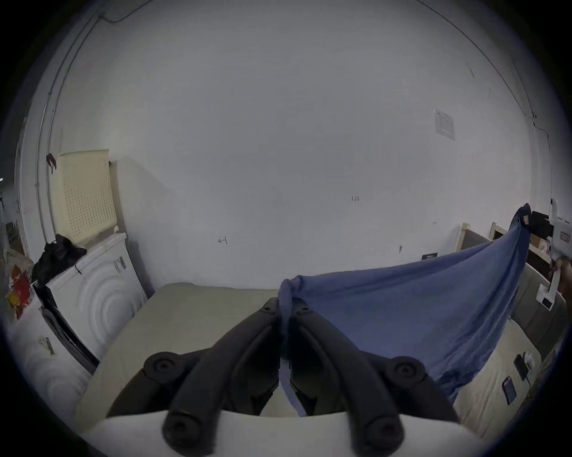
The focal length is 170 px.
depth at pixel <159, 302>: 26.0 in
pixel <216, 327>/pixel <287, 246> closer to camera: Pixel <216, 327>
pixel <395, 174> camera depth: 27.7 in
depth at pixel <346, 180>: 28.1 in
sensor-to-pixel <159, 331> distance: 19.7 in
